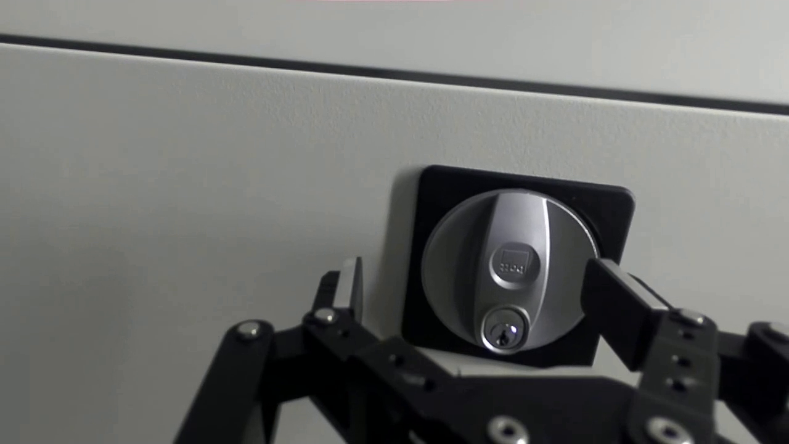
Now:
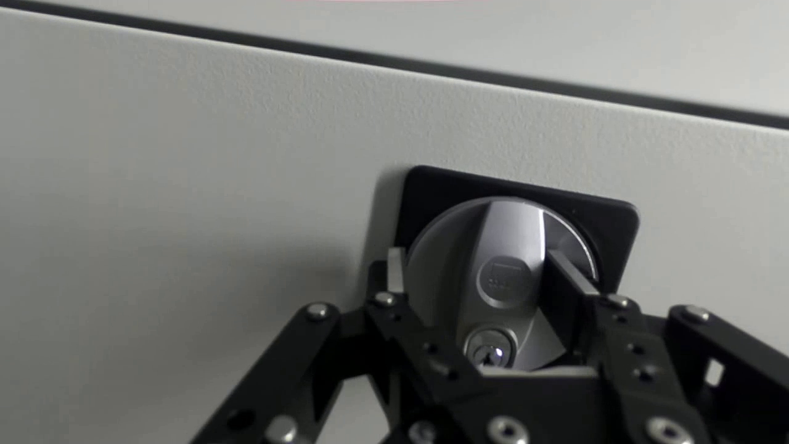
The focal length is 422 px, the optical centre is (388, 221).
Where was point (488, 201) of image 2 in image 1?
[496, 193]
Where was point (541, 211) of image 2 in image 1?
[544, 199]
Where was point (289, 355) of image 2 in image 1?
on the gripper
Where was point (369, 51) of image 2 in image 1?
[381, 66]
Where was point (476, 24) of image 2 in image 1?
[476, 36]
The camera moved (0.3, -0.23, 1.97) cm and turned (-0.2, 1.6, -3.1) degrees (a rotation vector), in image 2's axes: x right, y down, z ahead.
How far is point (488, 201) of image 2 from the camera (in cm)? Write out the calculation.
Match in image 1: (496, 193)
Lens distortion: small
Without the rotation = (496, 193) rotated by (0.2, -1.6, 3.1) degrees = (485, 197)
Parallax in y = 197 - 201 = -4 px, too small to triangulate
Depth by eye: about 16.8 cm
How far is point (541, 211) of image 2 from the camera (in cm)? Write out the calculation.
Match in image 1: (544, 199)
Lens distortion: small
Without the rotation = (544, 199) rotated by (0.2, -1.6, 3.1) degrees = (532, 206)
Parallax in x = 532 - 541 = -9 px, too small to triangulate
Depth by eye: about 16.4 cm
